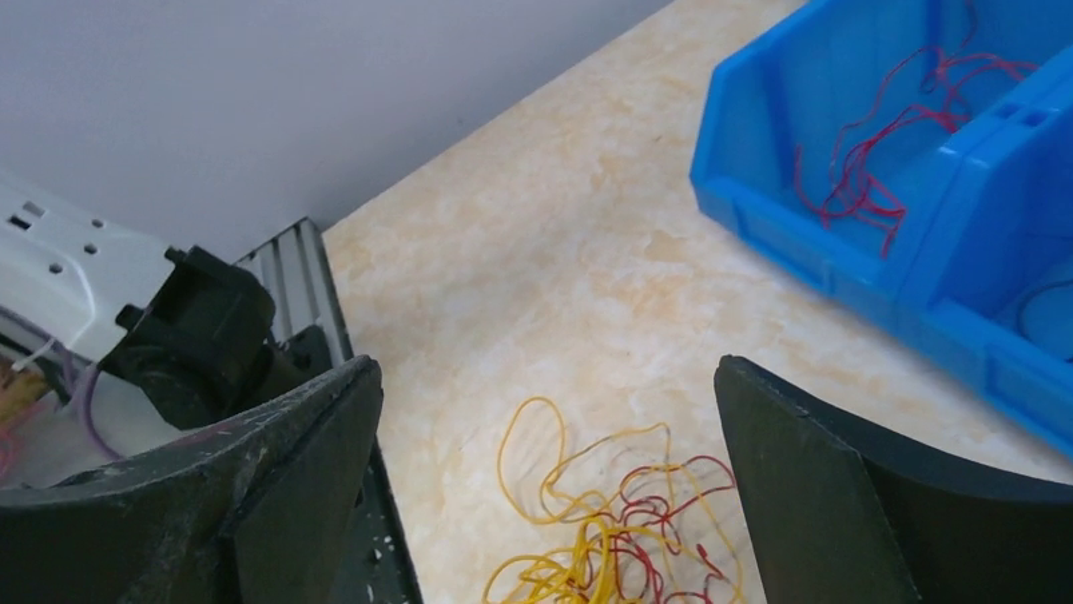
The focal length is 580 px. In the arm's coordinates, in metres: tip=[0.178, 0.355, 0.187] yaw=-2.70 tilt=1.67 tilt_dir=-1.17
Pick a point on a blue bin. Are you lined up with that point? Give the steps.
Blue bin: at (1001, 217)
Going straight down, the gripper lands at: (695, 593)
Offset right in the image ≈ 0.164 m
Offset up in the image ≈ 0.096 m
Image right, in the arm's axes = (cos(yaw), sin(yaw)) = (cos(-2.70), sin(-2.70)) = (-0.904, -0.427)
Image up, in the arm's axes = (-sin(yaw), cos(yaw)) = (0.427, -0.904)
Move = offset right × image right + offset up × image up = 0.164 × (-0.904, -0.427) + 0.096 × (0.427, -0.904) = (-0.107, -0.157) m
New position = tip + move = (0.178, 0.355) + (-0.107, -0.157) = (0.071, 0.198) m
Distance to move = √((-0.107)² + (-0.157)²) = 0.190 m
Lined up (within 0.02 m)? 0.190 ≥ 0.02, so no
